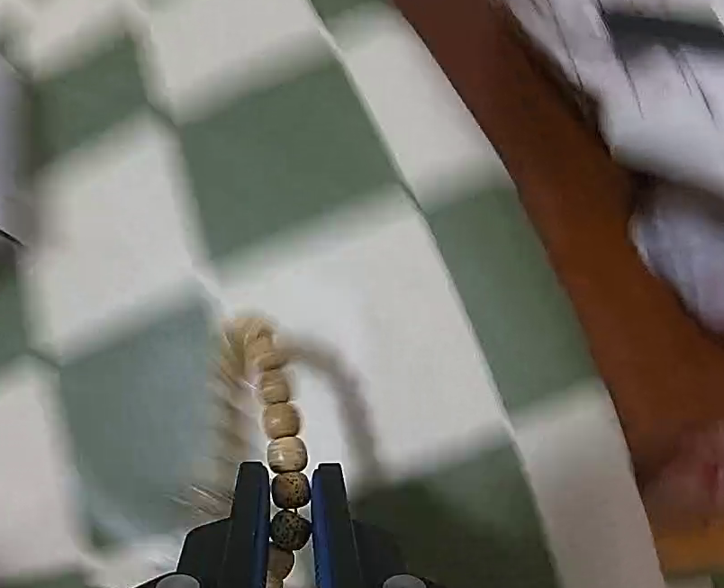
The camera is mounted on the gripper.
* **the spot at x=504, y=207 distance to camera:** 18.4 centimetres
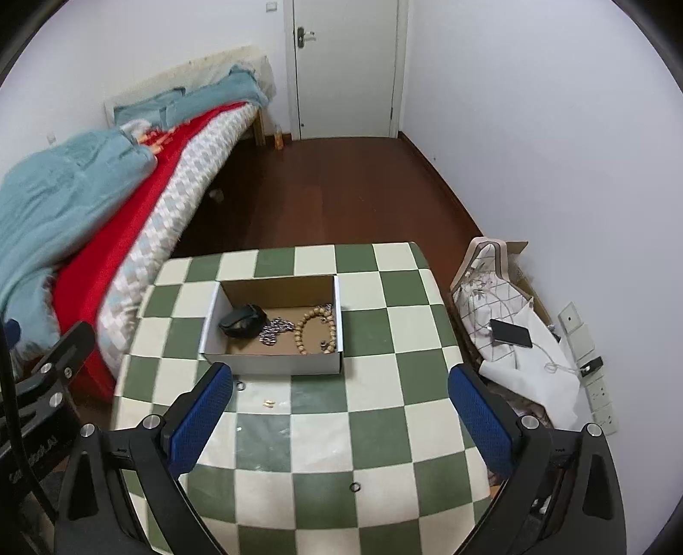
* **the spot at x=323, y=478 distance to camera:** 25.7 centimetres
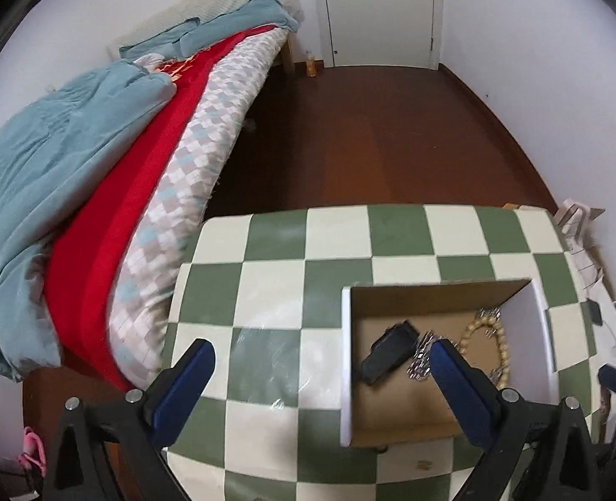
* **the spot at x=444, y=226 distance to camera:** 29.2 centimetres
